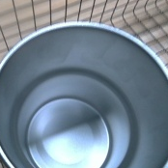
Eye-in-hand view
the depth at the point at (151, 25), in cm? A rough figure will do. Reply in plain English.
The distance between the lens and the point at (151, 25) is 22cm.
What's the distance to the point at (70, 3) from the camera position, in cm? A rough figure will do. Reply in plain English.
The depth of the point at (70, 3) is 22cm.
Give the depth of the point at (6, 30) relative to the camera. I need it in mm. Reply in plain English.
In this image, the depth of the point at (6, 30) is roughly 196mm.
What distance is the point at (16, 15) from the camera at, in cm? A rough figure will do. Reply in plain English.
The point at (16, 15) is at a depth of 21cm.
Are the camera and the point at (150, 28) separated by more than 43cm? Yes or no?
No.
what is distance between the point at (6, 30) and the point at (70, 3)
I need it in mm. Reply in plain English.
As the crow flies, the point at (6, 30) to the point at (70, 3) is 74mm.
